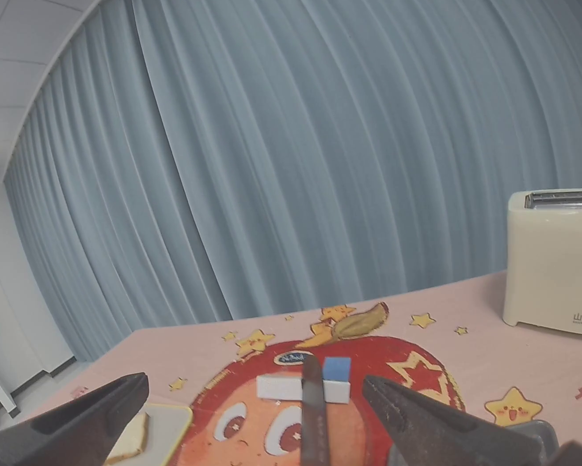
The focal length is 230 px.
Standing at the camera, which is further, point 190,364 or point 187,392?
point 190,364

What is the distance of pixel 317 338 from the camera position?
37.7 cm

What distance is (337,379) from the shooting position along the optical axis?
10.38 inches

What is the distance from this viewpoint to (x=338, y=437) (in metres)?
0.18

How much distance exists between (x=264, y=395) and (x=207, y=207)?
90.6 centimetres

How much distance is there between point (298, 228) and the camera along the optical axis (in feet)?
3.11

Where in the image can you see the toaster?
(580,261)

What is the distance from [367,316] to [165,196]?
3.487 feet

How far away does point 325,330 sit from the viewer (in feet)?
1.30

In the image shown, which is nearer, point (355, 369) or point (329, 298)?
point (355, 369)

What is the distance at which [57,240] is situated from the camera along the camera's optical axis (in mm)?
1438

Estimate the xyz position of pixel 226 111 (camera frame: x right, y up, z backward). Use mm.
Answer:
(-271, 555, -957)

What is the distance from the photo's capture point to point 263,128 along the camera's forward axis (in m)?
0.89

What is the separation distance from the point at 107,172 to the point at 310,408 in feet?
5.18

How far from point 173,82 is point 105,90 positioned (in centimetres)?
56.8

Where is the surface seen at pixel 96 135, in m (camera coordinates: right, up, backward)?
(-1.192, 0.675, -1.101)

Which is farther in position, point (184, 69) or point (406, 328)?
point (184, 69)

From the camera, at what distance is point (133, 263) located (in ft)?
4.02
